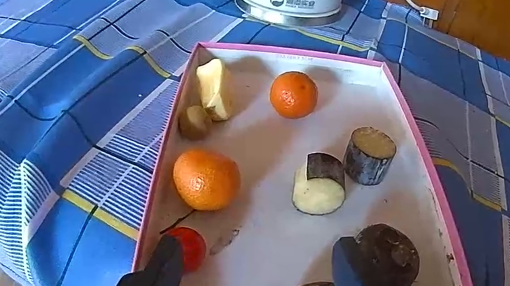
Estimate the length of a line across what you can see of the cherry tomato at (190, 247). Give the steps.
Actual span ~ 2.5 cm
Edge pixels: (181, 226), (199, 267)
Span in the image = sqrt((199 - 181)**2 + (267 - 226)**2) = 45 px
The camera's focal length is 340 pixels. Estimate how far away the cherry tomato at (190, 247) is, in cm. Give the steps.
Distance = focal length * actual span / span in the image = 340 * 2.5 / 45 = 18.9 cm
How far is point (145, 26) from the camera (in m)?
0.37
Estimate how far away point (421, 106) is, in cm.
31.4
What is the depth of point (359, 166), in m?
0.23
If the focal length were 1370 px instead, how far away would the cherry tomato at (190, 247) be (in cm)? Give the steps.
Distance = focal length * actual span / span in the image = 1370 * 2.5 / 45 = 76.1 cm
